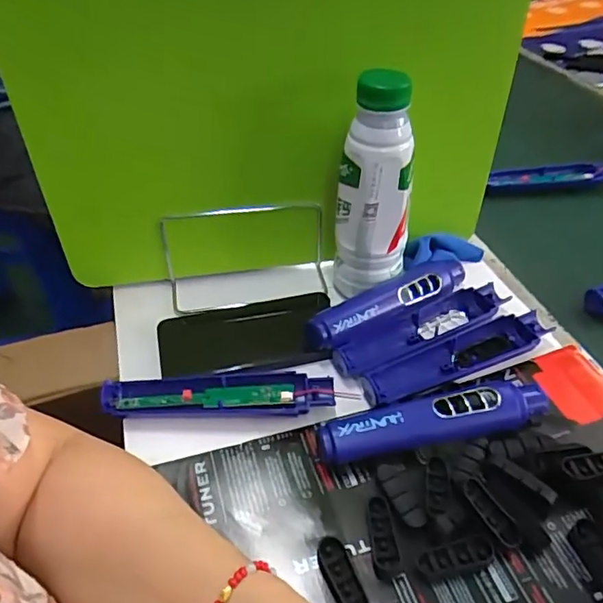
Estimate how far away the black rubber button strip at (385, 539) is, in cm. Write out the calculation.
Endpoints: (375, 496), (389, 581)
Physical span ≈ 5.4 cm
Apparent span = √((389 − 375)² + (581 − 496)²) = 86 px
Focal length ≈ 530 px
Depth = focal length × physical span ÷ apparent span = 530 × 5.4 ÷ 86 = 33.3 cm
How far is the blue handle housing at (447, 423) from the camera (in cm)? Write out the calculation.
Endpoints: (318, 447), (546, 396)
Physical span ≈ 17.1 cm
Apparent span = √((546 − 318)² + (447 − 396)²) = 234 px
Depth = focal length × physical span ÷ apparent span = 530 × 17.1 ÷ 234 = 38.7 cm
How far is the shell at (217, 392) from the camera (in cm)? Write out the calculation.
Endpoints: (100, 396), (334, 393)
Physical span ≈ 18.2 cm
Apparent span = √((334 − 100)² + (396 − 393)²) = 234 px
Depth = focal length × physical span ÷ apparent span = 530 × 18.2 ÷ 234 = 41.2 cm
